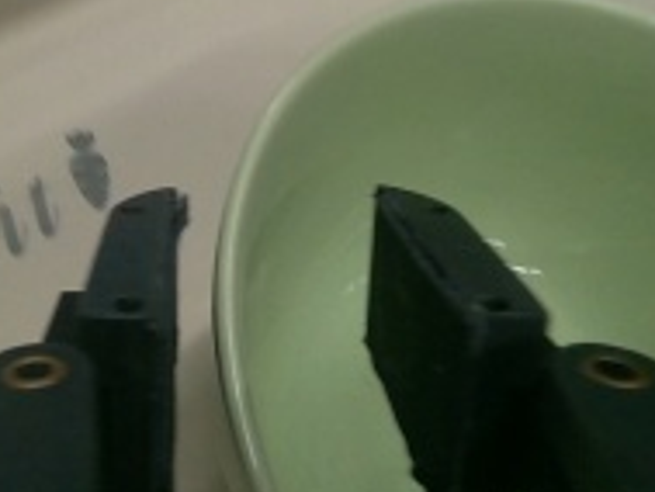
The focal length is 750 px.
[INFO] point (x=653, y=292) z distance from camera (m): 0.153
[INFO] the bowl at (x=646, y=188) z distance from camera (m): 0.145
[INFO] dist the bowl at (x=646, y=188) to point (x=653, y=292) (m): 0.021
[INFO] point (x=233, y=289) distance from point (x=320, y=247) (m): 0.057
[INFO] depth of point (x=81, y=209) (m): 0.154
